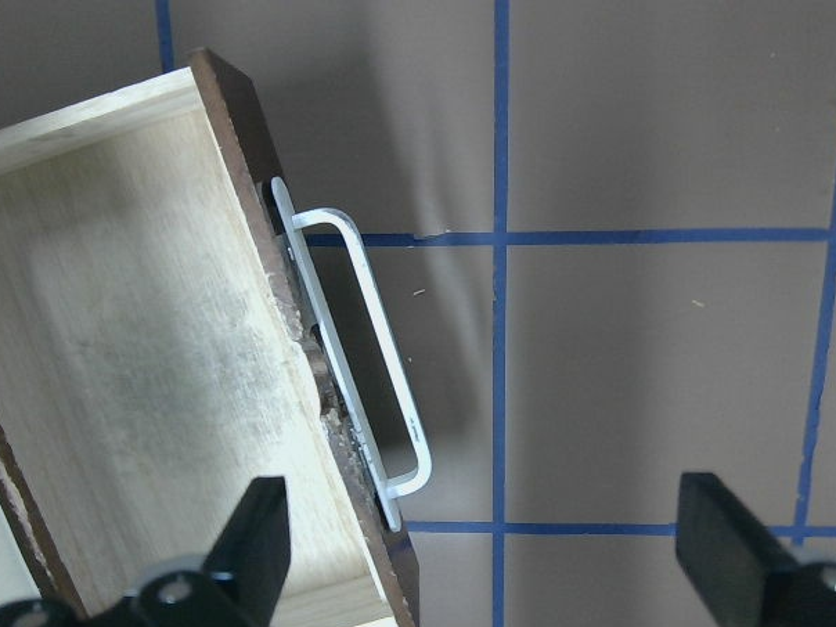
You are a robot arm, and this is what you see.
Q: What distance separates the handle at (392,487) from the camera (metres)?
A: 0.363 meters
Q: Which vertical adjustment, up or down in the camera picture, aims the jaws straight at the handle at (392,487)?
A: down
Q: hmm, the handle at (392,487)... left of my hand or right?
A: left
